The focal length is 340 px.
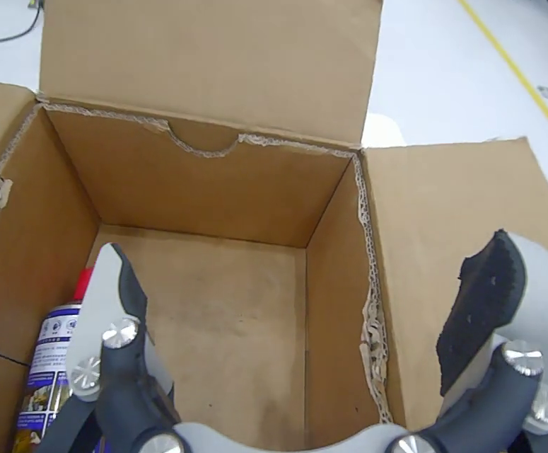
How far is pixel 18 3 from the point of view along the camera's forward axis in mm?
1406

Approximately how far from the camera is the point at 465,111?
5.729ft

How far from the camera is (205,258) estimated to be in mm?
350

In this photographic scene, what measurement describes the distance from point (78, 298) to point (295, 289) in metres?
0.19

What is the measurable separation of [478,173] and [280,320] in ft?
0.71

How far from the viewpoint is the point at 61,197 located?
0.26 meters

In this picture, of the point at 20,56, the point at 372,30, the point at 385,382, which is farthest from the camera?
the point at 20,56

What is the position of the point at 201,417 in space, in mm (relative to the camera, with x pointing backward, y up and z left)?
(-280, -160, 63)

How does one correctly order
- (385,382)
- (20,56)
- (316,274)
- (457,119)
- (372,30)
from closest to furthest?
1. (385,382)
2. (372,30)
3. (316,274)
4. (20,56)
5. (457,119)

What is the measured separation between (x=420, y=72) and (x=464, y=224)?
1966 millimetres

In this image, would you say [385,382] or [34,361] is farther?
[34,361]

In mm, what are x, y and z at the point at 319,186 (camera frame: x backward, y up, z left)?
(-276, 31, -34)

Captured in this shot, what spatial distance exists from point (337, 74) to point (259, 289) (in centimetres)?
21.0

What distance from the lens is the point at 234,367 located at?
303mm

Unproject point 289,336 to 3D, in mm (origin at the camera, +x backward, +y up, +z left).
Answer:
(-322, -107, -11)

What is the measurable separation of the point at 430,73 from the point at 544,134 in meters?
0.76

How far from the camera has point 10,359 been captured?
218 millimetres

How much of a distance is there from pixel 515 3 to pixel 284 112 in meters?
4.13

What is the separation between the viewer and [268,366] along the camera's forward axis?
1.008 feet

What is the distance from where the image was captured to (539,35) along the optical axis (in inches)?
105.27

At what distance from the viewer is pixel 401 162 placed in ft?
0.79

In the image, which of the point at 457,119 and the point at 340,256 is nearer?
the point at 340,256

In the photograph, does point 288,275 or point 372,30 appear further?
point 288,275
